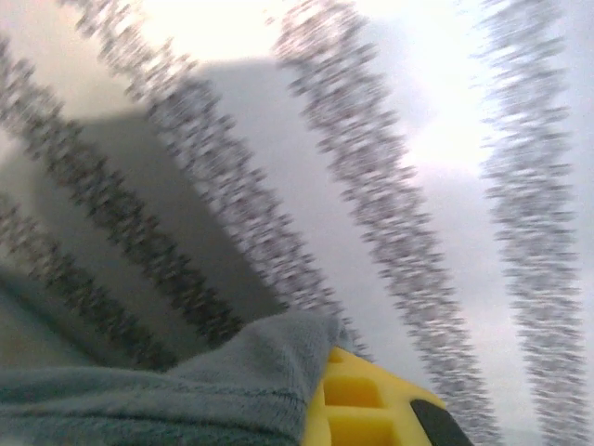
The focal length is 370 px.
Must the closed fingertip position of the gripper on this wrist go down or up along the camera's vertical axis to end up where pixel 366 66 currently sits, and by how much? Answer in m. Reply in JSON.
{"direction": "up", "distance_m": 0.167}

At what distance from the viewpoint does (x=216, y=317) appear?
49.4cm

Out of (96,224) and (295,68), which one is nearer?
(295,68)

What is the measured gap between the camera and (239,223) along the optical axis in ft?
1.322

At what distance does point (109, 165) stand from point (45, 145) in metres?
0.063

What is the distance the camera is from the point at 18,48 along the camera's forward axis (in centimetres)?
30.7

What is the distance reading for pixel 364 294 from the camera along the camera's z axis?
1.497ft

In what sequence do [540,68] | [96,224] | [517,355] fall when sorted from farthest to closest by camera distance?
[517,355]
[96,224]
[540,68]

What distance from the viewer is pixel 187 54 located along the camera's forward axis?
305 millimetres

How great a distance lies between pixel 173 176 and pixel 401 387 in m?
0.346

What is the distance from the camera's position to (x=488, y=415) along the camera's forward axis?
60.3 centimetres

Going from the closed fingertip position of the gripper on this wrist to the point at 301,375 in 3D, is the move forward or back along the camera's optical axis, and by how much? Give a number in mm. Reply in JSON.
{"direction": "back", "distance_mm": 23}

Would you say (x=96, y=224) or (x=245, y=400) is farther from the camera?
(x=96, y=224)

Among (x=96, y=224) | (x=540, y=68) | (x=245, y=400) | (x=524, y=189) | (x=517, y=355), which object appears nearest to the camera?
(x=245, y=400)

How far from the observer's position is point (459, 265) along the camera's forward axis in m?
0.422

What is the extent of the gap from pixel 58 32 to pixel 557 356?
2.283ft

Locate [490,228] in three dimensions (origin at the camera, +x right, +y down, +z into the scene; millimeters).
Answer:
(215, 2, 390)

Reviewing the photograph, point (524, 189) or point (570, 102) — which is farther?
point (524, 189)

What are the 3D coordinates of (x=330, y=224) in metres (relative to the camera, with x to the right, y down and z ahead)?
(0.043, -0.002, 0.398)

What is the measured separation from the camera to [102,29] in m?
0.296

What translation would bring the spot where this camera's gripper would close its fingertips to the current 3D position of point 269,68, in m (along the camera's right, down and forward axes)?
(-0.019, -0.168, 0.215)

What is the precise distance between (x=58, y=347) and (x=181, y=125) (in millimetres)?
375

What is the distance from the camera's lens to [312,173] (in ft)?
1.193

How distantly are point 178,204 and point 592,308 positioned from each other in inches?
20.30

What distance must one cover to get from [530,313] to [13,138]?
62.2 centimetres

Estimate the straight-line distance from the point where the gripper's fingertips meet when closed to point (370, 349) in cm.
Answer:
46.3

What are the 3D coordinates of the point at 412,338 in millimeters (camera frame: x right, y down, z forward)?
(168, 155, 501)
